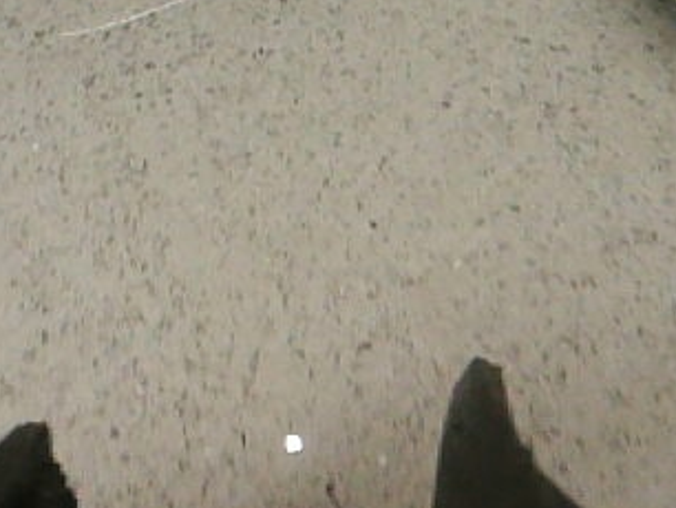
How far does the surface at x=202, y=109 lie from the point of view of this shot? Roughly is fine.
Around 13 in.
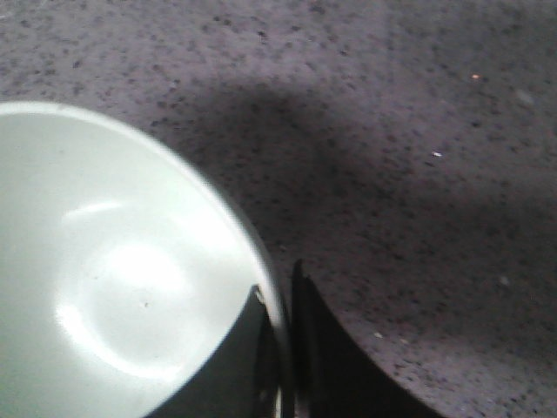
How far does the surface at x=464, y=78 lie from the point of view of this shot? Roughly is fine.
Around 7 in.
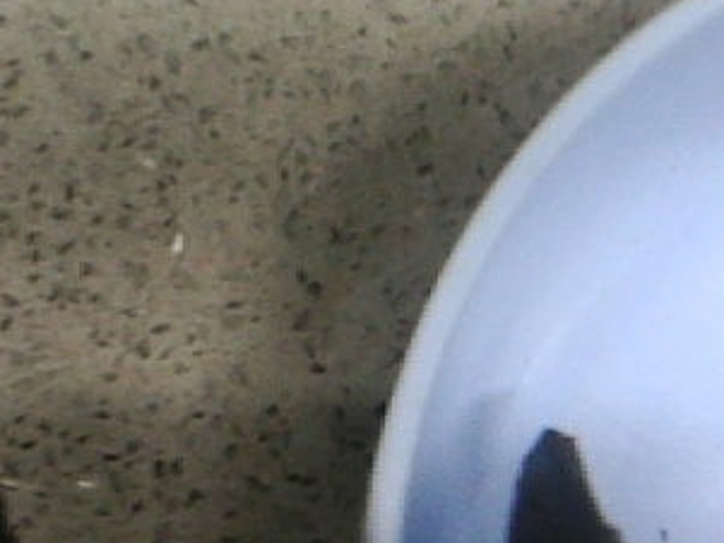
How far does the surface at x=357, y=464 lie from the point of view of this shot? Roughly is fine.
Around 6 in.
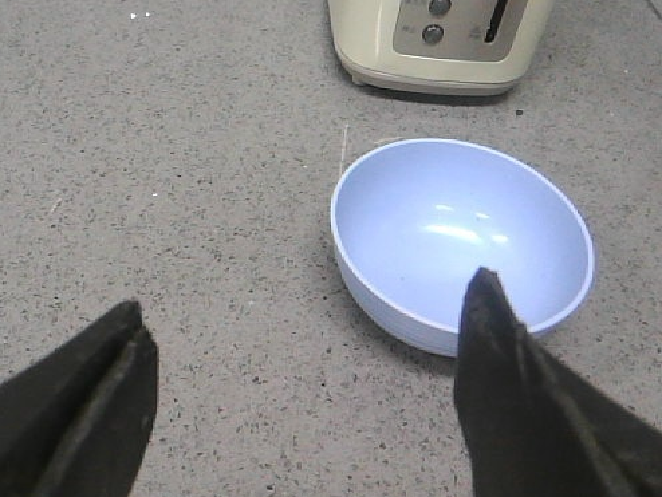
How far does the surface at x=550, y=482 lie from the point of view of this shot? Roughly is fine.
Around 3 in.
